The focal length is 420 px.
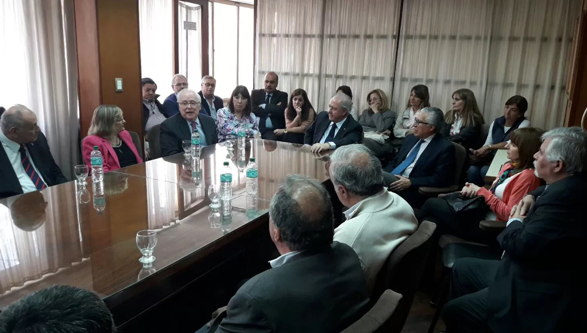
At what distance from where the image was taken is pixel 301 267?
121 centimetres

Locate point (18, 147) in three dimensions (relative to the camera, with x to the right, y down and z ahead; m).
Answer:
(-1.84, -0.13, 2.81)

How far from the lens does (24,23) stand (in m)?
3.97

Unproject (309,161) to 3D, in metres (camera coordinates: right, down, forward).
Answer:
(0.13, -0.04, 3.43)

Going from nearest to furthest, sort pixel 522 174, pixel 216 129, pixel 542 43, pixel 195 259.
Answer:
pixel 195 259, pixel 522 174, pixel 216 129, pixel 542 43

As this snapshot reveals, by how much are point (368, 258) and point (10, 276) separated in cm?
128

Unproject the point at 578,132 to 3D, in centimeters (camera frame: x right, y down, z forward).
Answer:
(131, -16, 193)

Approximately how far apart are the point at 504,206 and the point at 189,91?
2644mm

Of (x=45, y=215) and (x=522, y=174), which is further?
(x=522, y=174)

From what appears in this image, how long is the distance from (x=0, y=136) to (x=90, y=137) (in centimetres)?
54

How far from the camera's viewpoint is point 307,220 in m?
1.32

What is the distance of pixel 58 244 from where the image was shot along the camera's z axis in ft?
5.63

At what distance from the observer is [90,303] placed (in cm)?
74

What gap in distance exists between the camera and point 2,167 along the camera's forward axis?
2.62 meters

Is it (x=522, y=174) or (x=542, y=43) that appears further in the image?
(x=542, y=43)

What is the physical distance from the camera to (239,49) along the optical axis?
789 centimetres

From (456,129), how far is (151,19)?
4.25 metres

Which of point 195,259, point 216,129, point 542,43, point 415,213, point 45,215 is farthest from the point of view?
point 542,43

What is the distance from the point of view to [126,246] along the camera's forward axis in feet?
5.67

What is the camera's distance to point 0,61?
3.86 metres

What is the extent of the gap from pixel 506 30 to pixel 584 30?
7.35 ft

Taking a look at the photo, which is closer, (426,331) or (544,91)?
(426,331)

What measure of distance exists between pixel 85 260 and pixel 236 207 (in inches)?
32.2
